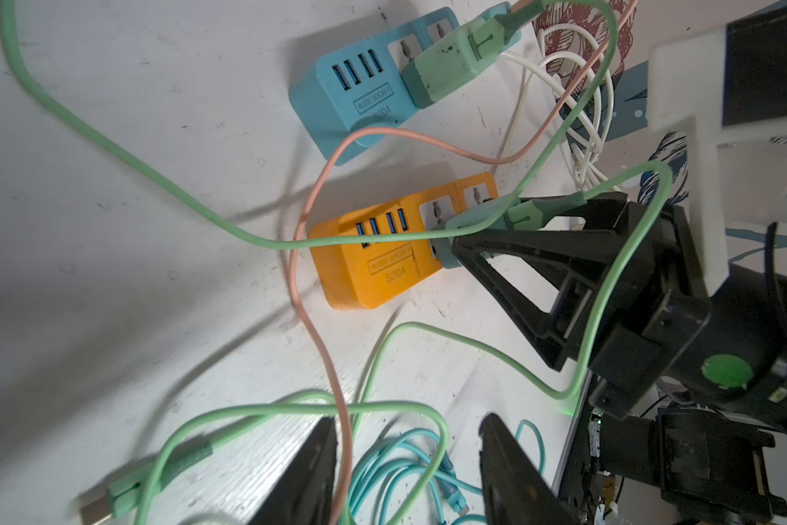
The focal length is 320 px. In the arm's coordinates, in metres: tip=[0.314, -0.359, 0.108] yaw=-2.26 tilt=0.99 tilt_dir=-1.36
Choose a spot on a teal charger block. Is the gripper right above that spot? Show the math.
Teal charger block: at (350, 95)
Spot straight below the gripper: (280, 390)
Offset right in the picture ≈ 0.009 m
Offset up in the picture ≈ 0.143 m
Picture right, in the arm's axes = (cos(yaw), sin(yaw)) = (cos(-2.26), sin(-2.26)) = (-0.636, -0.772)
Picture up, in the arm's axes = (-sin(yaw), cos(yaw)) = (0.772, -0.636)
Move = offset right × picture right + offset up × picture up = 0.009 × (-0.636, -0.772) + 0.143 × (0.772, -0.636) = (0.105, -0.098) m
Target = tip + move = (0.314, -0.359) + (0.105, -0.098) = (0.419, -0.457) m
Length of the move = √(0.105² + (-0.098)²) = 0.144 m
Lined up (within 0.02 m)? 0.144 ≥ 0.02, so no
